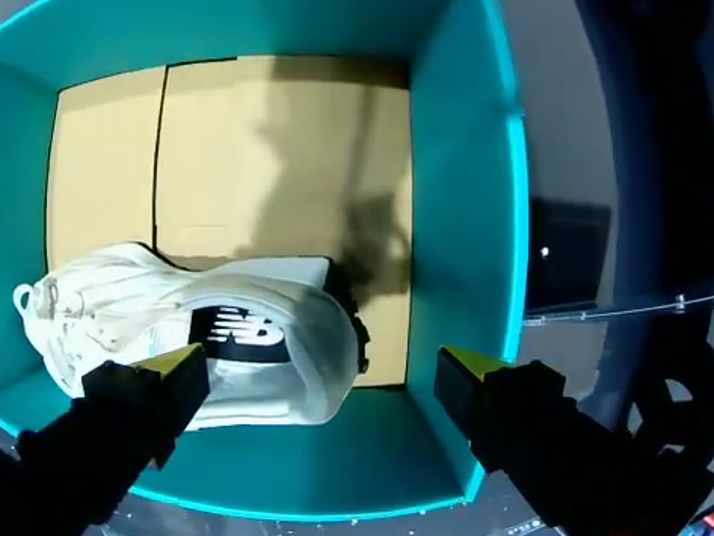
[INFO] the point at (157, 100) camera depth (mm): 205
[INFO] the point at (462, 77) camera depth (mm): 145
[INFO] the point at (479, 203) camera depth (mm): 147
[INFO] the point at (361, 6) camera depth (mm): 152
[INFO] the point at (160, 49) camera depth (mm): 171
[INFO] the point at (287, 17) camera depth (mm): 160
